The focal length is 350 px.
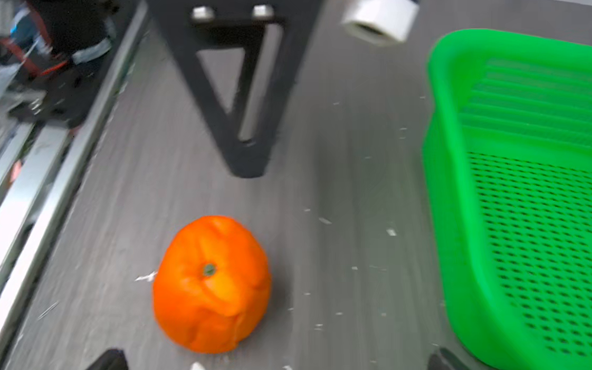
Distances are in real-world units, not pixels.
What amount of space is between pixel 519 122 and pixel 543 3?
34.6 cm

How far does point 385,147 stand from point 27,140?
32.6cm

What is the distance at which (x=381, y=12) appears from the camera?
18.6 cm

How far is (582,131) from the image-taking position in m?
0.358

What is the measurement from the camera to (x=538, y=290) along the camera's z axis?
0.292m

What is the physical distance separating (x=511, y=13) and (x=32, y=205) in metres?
0.643

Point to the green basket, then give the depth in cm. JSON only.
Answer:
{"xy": [454, 172], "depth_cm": 21.8}

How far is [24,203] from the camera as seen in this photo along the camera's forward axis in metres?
0.268

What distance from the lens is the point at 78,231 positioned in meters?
0.266

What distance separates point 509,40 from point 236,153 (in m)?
0.275

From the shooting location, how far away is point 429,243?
1.001 ft

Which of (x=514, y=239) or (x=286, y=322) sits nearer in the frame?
(x=286, y=322)

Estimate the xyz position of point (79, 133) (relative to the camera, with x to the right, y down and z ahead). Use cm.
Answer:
(-19.3, -4.3, 30.6)

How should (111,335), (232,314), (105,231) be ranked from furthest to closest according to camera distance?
(105,231)
(111,335)
(232,314)

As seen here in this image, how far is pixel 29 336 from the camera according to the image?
22.8 cm

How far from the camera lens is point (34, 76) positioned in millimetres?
312

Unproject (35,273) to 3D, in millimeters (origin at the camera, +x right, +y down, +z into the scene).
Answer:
(-188, 58, 252)

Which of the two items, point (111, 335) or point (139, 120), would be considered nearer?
point (111, 335)
